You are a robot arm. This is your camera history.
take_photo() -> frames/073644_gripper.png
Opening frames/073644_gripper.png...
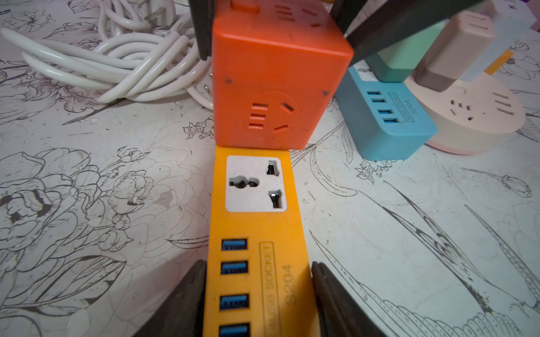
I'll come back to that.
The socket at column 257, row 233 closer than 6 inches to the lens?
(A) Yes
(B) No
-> A
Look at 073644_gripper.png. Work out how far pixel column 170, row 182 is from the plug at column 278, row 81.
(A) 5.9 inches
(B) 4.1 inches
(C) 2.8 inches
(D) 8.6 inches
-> B
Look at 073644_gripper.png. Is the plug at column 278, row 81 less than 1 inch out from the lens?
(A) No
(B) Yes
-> A
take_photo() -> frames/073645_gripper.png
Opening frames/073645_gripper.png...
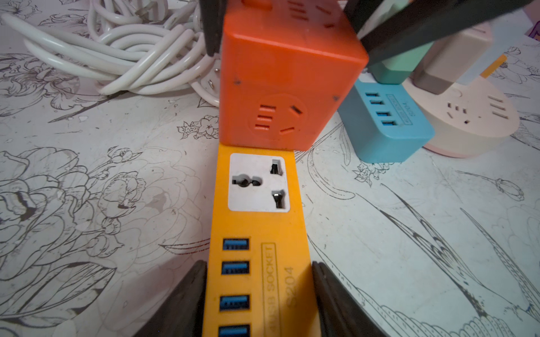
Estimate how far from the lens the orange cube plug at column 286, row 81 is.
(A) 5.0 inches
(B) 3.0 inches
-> B
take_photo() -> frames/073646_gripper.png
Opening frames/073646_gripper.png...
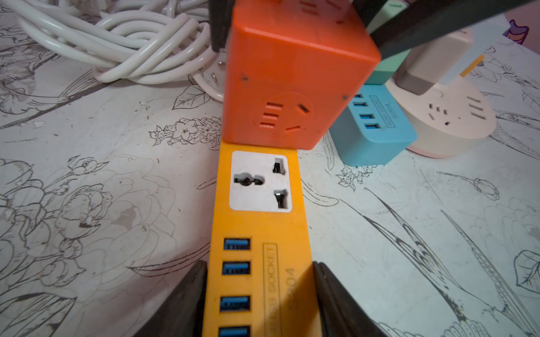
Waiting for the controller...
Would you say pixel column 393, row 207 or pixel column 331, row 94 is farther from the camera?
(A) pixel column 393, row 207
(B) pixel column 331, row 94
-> A
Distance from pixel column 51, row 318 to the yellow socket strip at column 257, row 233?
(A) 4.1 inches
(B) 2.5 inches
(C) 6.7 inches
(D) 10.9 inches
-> A
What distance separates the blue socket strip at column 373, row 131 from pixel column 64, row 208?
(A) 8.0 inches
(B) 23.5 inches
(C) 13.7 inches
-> A
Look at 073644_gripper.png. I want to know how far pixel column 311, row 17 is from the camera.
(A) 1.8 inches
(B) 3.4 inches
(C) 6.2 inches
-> B
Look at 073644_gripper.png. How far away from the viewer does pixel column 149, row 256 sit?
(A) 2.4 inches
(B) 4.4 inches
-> B
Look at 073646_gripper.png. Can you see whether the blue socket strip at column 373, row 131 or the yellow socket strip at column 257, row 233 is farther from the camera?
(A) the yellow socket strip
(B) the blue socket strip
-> B
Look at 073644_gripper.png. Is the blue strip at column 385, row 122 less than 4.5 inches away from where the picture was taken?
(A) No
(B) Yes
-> A
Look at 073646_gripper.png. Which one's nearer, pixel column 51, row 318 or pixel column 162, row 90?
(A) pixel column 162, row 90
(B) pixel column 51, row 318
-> B
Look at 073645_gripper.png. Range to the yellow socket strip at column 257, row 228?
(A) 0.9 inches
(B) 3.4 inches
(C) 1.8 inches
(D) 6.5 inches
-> B
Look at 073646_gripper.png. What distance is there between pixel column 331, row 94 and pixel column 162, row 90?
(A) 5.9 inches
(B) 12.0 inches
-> A
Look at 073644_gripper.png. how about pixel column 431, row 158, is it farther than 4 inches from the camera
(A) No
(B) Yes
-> B
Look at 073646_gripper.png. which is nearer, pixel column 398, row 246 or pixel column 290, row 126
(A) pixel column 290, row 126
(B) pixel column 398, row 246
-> A
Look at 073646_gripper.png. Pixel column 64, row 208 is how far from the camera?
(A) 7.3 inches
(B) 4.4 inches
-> B
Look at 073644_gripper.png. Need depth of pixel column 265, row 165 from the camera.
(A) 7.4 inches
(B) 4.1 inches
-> B
